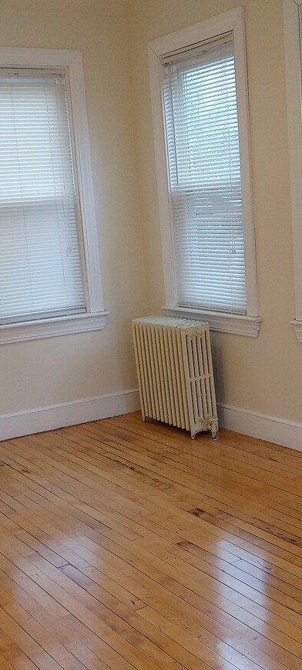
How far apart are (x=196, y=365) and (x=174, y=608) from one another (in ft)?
6.99

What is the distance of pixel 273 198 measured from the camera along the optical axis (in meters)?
4.38

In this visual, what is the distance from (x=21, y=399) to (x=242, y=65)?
2.37 metres

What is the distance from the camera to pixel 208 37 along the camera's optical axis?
15.3 ft

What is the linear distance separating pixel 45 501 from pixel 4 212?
192cm

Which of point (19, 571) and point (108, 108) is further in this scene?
point (108, 108)

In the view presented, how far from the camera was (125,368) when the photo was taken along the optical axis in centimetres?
563

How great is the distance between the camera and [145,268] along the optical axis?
223 inches

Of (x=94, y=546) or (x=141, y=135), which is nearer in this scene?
(x=94, y=546)

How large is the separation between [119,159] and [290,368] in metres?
1.94

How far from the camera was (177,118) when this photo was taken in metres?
5.09

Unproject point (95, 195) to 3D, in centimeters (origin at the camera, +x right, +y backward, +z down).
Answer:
(-36, -541, -89)

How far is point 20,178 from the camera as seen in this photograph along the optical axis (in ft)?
16.8

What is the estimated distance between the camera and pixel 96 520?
372cm

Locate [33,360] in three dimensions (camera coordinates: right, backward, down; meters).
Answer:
(-0.74, -5.25, 0.16)

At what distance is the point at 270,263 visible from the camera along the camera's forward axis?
446 centimetres

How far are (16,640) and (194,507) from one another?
4.09ft

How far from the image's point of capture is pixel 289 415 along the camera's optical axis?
4.51m

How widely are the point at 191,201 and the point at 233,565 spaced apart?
260 cm

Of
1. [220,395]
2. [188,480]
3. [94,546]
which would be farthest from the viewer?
[220,395]

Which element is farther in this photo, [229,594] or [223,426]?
[223,426]

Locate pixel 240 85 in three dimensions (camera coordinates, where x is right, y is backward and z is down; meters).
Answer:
(0.48, -4.47, -1.32)

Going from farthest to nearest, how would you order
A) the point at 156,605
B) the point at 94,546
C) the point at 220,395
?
the point at 220,395 > the point at 94,546 > the point at 156,605
